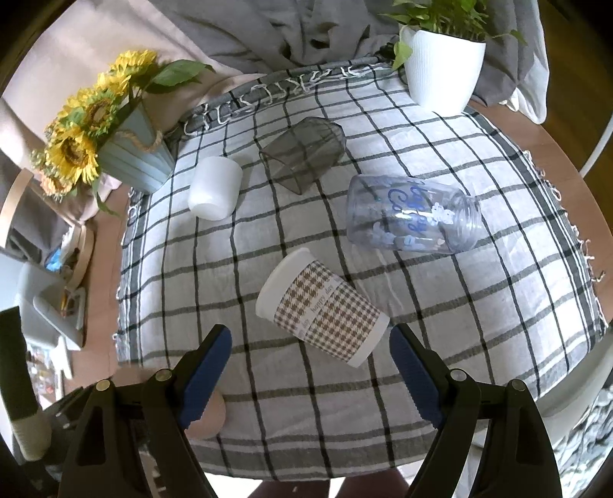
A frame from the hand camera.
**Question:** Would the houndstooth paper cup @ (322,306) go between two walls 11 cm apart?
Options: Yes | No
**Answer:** Yes

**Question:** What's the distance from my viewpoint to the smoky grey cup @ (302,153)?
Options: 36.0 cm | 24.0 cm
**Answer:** 24.0 cm

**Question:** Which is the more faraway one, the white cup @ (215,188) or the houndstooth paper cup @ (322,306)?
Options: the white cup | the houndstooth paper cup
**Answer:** the white cup

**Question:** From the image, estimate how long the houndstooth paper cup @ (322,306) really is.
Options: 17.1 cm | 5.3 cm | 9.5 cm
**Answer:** 9.5 cm

